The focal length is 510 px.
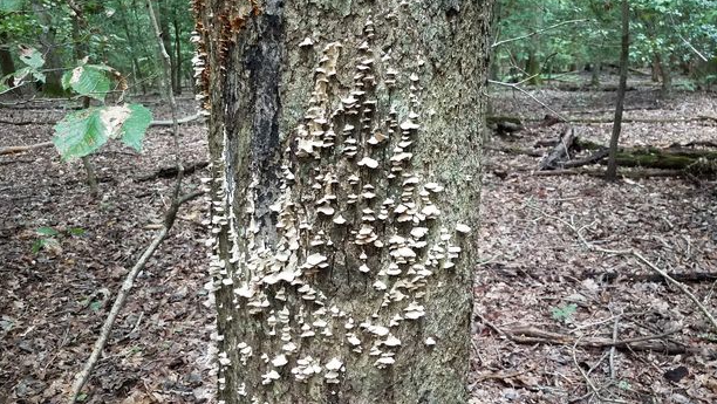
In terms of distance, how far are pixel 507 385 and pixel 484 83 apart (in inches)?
110

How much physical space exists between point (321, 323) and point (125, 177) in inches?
301

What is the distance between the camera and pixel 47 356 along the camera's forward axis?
4019 millimetres

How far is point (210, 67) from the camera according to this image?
4.61 feet

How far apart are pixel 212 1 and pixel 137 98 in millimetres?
17684

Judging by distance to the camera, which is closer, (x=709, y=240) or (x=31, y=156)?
(x=709, y=240)

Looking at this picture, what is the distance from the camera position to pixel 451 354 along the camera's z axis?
1397 mm

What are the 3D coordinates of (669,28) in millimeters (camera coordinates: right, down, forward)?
(6972, -3887, 11433)

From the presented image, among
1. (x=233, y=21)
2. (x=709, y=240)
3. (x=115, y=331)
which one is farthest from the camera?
(x=709, y=240)

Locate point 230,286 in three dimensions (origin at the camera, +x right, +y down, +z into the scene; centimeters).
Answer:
(-35, 23, 141)

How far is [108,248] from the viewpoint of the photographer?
18.6 ft

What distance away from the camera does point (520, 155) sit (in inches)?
392

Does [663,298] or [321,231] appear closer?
[321,231]

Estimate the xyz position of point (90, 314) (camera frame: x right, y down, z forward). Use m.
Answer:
(-2.37, 1.00, 4.53)

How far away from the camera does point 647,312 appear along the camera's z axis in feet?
14.5

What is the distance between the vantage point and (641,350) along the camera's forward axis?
154 inches

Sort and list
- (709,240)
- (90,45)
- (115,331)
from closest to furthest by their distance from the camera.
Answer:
(115,331), (709,240), (90,45)

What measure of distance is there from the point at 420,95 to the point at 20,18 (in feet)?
23.6

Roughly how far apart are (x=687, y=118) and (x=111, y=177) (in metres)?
12.5

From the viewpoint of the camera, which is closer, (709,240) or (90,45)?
(709,240)

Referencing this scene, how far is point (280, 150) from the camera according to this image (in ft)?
4.11

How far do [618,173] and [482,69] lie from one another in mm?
7697

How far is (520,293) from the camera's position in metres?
4.89
